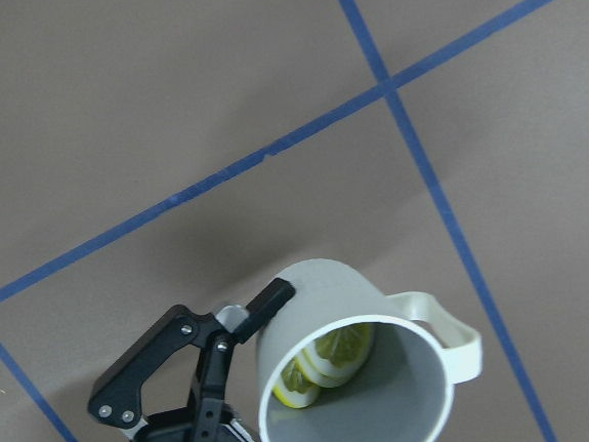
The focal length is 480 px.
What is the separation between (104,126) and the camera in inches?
14.24

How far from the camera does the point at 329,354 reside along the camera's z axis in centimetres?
27.2

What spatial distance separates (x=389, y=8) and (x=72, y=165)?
0.870 feet

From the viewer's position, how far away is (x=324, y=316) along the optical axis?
0.217 metres

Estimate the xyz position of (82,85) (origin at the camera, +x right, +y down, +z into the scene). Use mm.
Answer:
(-157, -100, 353)

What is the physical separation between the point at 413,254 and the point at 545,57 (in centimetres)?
17.5

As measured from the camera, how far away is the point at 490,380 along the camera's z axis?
0.420 metres

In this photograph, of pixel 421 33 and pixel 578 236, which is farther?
pixel 578 236

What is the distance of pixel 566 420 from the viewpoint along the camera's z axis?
43.1 cm

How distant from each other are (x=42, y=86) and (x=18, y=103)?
0.075 ft

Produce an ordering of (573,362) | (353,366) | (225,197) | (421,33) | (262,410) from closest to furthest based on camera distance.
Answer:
(262,410), (353,366), (421,33), (225,197), (573,362)

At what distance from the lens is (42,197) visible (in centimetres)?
37.8

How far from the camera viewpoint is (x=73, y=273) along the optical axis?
39.6 centimetres

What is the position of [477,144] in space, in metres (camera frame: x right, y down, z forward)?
(0.139, -0.058, 0.362)

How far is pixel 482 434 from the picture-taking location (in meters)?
0.436

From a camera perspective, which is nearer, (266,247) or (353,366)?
(353,366)

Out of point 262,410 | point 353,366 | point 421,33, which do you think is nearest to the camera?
point 262,410

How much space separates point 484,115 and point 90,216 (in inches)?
12.41

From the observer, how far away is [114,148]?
36.6 centimetres

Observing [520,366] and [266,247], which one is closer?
[266,247]

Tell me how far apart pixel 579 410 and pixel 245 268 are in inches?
12.87

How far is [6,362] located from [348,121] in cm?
36.1

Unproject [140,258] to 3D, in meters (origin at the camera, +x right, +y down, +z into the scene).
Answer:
(-0.126, 0.031, 0.391)
